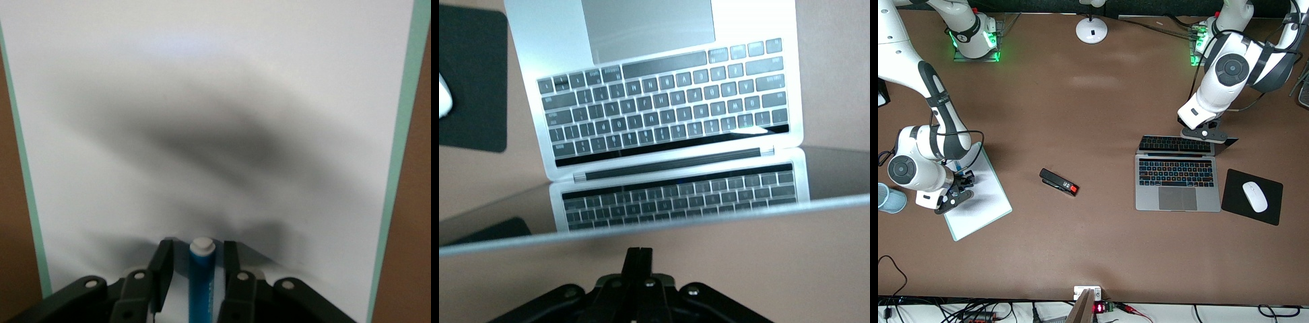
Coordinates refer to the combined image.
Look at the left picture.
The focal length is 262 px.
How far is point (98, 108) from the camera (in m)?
0.15
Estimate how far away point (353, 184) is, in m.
0.15
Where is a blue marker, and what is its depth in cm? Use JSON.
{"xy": [201, 283], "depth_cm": 15.3}
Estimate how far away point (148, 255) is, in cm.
16.7
